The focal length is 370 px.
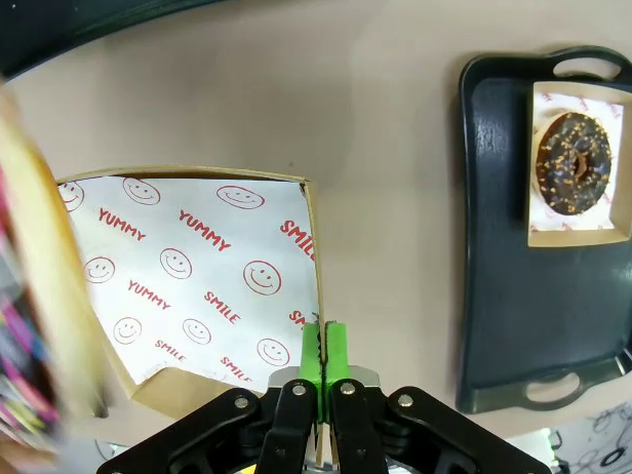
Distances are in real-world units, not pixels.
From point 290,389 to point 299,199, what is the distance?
0.063 m

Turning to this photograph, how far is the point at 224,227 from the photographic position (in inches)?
5.51

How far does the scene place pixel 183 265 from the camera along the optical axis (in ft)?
0.502

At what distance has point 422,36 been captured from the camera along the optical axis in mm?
272

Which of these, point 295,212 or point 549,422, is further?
point 549,422

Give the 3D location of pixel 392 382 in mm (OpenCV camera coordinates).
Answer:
(88, 167, 400)

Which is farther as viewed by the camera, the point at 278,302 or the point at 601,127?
the point at 601,127

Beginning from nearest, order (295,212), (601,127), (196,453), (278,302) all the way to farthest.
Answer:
(196,453) → (295,212) → (278,302) → (601,127)

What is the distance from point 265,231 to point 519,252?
0.293 metres

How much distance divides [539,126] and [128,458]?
326 millimetres

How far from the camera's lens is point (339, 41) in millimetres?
279

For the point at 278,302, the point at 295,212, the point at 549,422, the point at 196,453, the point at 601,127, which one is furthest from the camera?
the point at 549,422

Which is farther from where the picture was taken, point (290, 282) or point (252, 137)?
point (252, 137)

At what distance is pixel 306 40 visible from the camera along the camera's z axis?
0.280 m

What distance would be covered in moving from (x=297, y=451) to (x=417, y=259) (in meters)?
0.289

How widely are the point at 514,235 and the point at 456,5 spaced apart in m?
0.219

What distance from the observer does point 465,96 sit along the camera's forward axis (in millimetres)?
271

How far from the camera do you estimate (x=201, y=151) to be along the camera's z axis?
32.2 cm

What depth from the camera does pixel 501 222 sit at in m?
0.322

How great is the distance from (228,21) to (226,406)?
30.0 cm

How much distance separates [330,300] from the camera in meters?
0.365

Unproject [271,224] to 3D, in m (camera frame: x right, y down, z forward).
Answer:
(-0.016, -0.005, 0.136)

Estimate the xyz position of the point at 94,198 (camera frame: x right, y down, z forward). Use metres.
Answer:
(-0.095, -0.017, 0.140)
